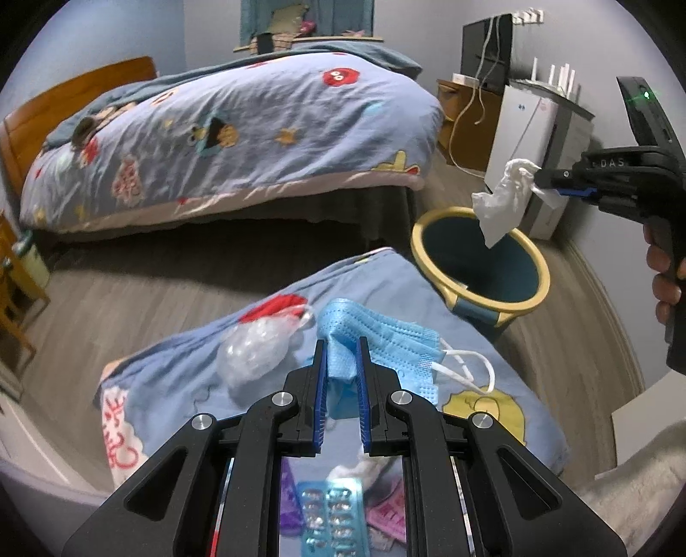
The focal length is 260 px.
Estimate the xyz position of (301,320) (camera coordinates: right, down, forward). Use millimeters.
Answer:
(-53, 47, 327)

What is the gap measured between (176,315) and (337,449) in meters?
0.59

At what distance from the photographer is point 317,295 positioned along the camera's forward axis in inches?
13.93

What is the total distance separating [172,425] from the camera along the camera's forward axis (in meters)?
0.22

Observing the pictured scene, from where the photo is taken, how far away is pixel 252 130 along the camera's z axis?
47.5cm

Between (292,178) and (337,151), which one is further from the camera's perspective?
(292,178)

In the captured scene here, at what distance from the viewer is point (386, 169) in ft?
1.32

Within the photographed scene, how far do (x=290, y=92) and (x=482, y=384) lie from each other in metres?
0.61

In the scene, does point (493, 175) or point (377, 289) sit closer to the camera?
point (377, 289)

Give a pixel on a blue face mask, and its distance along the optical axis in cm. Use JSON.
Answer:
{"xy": [377, 343], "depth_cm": 12.7}

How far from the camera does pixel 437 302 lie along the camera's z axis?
349 millimetres

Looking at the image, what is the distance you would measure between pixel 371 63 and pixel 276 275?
62.3 cm

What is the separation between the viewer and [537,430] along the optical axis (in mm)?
217

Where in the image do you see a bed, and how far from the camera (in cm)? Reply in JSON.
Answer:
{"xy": [223, 142], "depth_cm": 49.2}

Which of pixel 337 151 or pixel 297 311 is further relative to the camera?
pixel 337 151

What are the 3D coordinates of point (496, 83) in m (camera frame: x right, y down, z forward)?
(0.823, -1.069, 0.924)

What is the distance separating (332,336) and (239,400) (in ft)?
0.69

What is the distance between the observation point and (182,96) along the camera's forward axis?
1.543 feet

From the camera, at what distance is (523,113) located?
0.66 meters
